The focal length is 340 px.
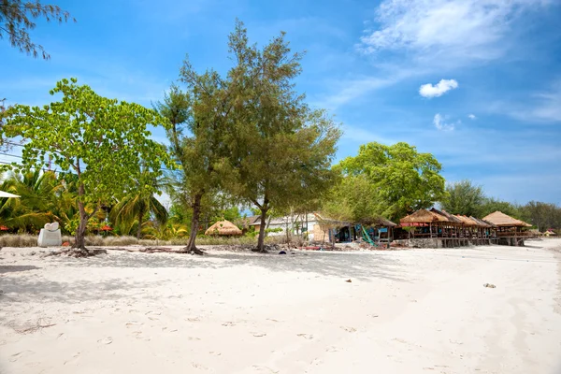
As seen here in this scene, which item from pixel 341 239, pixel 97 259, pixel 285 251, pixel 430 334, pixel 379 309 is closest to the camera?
pixel 430 334

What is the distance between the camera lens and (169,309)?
5.27 m

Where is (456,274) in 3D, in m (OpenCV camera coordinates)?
(6.30, 3.13, 12.11)

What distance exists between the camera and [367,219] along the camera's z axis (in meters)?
29.5

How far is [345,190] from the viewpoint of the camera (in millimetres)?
30266

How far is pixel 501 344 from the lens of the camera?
461 cm

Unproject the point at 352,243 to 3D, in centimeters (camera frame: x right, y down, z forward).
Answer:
(614, 485, 2905)

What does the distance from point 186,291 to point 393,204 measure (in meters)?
34.9

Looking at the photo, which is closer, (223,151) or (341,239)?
(223,151)

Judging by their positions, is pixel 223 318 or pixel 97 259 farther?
pixel 97 259

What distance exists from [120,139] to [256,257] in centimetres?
719

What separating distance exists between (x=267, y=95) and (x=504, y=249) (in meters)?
29.5

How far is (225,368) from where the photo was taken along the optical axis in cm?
338

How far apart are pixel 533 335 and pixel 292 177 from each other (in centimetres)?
1124

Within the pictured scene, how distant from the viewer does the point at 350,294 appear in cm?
744

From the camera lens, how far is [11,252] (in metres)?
12.5

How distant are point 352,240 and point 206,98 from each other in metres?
24.1

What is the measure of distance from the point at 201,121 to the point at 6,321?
12112mm

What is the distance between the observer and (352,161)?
4269 cm

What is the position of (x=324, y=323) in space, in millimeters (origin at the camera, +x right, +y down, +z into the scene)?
(673, 2075, 5129)

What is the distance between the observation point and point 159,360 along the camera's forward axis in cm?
345

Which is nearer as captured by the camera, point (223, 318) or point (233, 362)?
point (233, 362)

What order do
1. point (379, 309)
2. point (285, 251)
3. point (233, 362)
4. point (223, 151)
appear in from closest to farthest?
1. point (233, 362)
2. point (379, 309)
3. point (223, 151)
4. point (285, 251)
